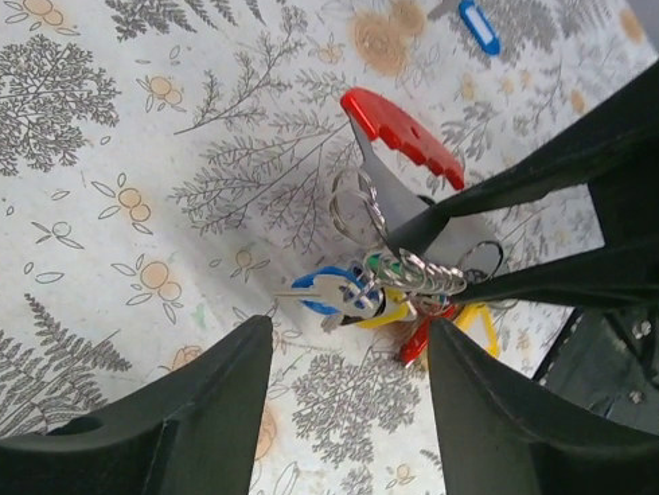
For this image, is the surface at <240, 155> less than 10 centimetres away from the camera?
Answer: no
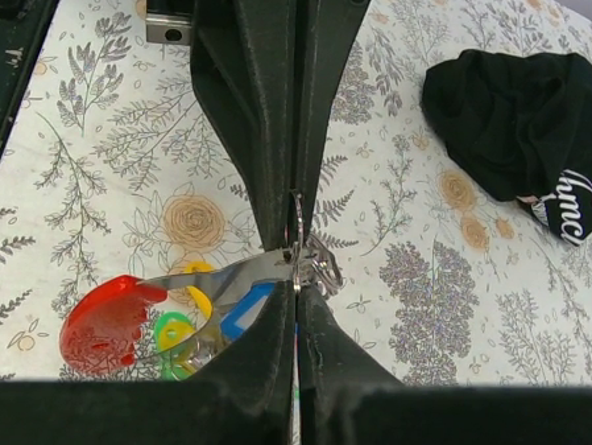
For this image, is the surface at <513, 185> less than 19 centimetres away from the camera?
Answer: no
